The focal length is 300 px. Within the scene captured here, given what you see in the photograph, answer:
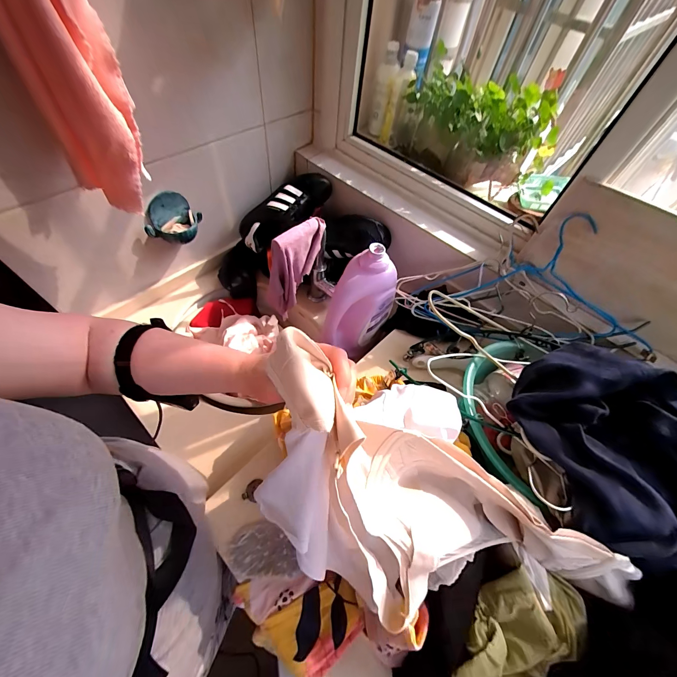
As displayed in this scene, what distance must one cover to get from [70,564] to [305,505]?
0.172 meters

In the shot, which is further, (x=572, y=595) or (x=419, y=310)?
(x=419, y=310)

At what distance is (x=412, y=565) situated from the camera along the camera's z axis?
32.1cm

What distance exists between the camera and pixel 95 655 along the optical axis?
0.610ft

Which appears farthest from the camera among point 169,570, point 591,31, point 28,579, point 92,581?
point 591,31

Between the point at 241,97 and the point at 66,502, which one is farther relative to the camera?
the point at 241,97

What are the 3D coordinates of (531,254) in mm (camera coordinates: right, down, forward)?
(394, -171, 620)

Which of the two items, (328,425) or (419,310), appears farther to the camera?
(419,310)

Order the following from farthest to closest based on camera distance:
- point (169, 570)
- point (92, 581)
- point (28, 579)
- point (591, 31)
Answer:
point (591, 31), point (169, 570), point (92, 581), point (28, 579)

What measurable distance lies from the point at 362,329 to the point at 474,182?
1.596 feet

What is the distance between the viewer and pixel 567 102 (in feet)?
3.404

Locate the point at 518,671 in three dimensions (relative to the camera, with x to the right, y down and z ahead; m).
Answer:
(0.205, 0.381, 0.347)

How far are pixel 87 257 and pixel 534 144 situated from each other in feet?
3.391

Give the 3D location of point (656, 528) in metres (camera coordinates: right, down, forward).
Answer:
(0.342, 0.204, 0.326)

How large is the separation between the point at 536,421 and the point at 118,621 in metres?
0.456

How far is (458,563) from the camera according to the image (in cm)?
33.9

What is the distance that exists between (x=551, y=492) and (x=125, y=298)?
92.4 cm

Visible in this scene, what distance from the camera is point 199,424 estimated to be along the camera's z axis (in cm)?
64.5

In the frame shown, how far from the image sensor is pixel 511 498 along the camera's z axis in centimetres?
33.0

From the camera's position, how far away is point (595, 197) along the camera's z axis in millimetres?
508

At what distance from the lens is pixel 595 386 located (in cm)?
37.8

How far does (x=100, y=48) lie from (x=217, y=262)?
20.02 inches

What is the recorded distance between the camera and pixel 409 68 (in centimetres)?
75.6
